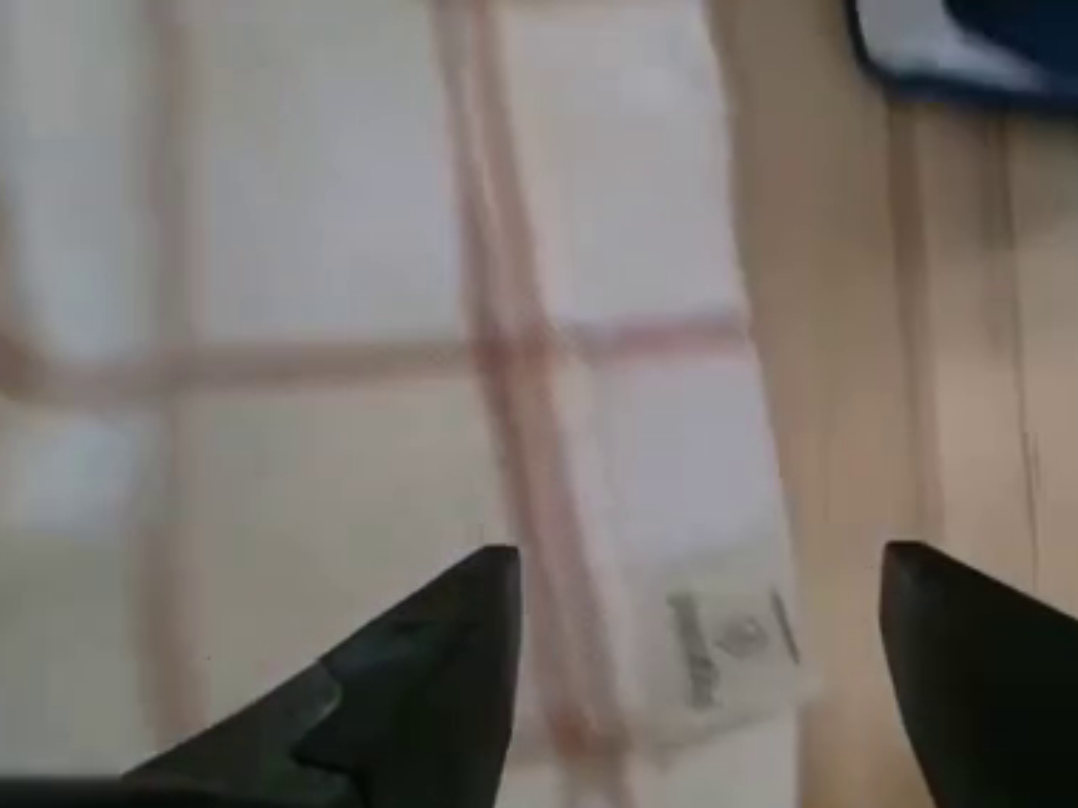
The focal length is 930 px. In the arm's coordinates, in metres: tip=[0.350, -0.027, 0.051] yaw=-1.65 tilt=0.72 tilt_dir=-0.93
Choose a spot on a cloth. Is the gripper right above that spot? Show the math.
Cloth: pixel (231, 303)
Spot straight below the gripper: (467, 577)
Gap right in the image ~ -0.042 m
Gap up in the image ~ 0.044 m
Image right, in the arm's axes = (cos(yaw), sin(yaw)) = (cos(-1.65), sin(-1.65)) = (-0.079, -0.997)
Image up, in the arm's axes = (-sin(yaw), cos(yaw)) = (0.997, -0.079)
Move = gap right * image right + gap up * image up = -0.042 * (-0.079, -0.997) + 0.044 * (0.997, -0.079) = (0.047, 0.038) m
New position = tip + move = (0.350, -0.027) + (0.047, 0.038) = (0.397, 0.011) m
Distance to move = sqrt(0.047**2 + 0.038**2) = 0.060 m
Lined up (within 0.02 m)? 0.060 >= 0.02, so no
